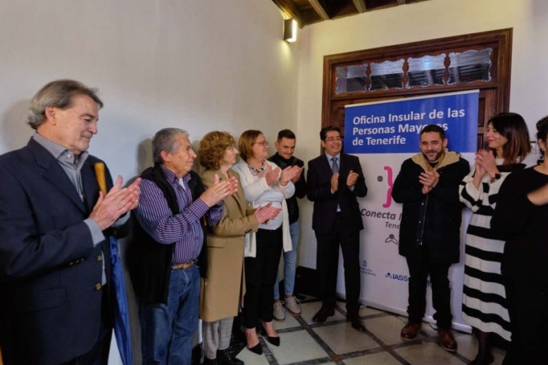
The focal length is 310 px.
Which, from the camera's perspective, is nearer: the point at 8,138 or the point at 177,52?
the point at 8,138

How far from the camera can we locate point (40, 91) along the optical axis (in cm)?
104

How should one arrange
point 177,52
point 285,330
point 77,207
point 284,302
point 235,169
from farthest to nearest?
point 284,302, point 285,330, point 235,169, point 177,52, point 77,207

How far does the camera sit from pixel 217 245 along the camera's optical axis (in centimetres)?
185

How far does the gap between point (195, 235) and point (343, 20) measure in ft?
9.72

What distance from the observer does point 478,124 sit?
287 cm

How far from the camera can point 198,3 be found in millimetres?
2035

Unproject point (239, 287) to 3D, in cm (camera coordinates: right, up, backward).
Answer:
(-23, -68, -202)

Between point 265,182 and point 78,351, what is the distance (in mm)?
1357

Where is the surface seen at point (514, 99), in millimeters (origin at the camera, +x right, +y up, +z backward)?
(2092, 733, -2801)

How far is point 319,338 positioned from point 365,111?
7.24 ft

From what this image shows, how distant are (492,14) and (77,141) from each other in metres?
3.48

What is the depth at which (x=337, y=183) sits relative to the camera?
275 centimetres

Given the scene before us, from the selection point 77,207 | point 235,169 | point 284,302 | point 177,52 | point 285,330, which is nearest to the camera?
point 77,207

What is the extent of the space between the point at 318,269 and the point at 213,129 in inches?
62.9

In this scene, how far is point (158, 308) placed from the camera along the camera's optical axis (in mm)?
1537

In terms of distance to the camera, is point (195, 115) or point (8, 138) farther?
point (195, 115)

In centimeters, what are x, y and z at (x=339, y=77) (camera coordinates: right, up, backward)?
(73, 119, -346)

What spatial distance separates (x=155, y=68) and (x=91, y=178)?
2.82ft

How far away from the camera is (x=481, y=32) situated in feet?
9.46

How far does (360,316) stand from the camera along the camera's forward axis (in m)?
3.03

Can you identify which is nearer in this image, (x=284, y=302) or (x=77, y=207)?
(x=77, y=207)

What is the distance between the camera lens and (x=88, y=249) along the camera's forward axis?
996 millimetres
